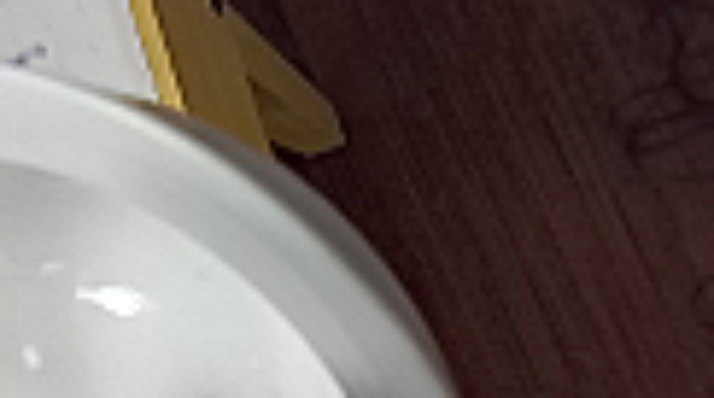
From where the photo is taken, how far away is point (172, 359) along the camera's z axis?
0.14 meters

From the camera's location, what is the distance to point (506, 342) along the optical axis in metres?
1.02

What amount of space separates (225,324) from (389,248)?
923mm

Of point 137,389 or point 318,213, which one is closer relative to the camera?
point 318,213

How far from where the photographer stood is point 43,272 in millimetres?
143

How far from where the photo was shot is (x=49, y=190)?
0.422 feet

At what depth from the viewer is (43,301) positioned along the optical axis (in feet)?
0.48

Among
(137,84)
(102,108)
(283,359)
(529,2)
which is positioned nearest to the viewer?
(102,108)

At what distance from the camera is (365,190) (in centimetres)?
105.9

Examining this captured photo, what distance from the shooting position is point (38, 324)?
14.7cm

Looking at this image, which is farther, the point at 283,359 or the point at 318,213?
the point at 283,359

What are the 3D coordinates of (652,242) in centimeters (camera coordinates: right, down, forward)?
(51.0, 7.8, 96.6)

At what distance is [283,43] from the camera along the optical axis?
3.536 ft

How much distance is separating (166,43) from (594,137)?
87.2 centimetres

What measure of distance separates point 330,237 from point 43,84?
0.194 ft

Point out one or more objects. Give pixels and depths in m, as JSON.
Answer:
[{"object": "glossy white bowl", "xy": [38, 313], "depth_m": 0.146}]

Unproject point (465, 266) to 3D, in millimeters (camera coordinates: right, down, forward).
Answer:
(204, 130, 1028)

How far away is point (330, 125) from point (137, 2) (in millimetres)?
671
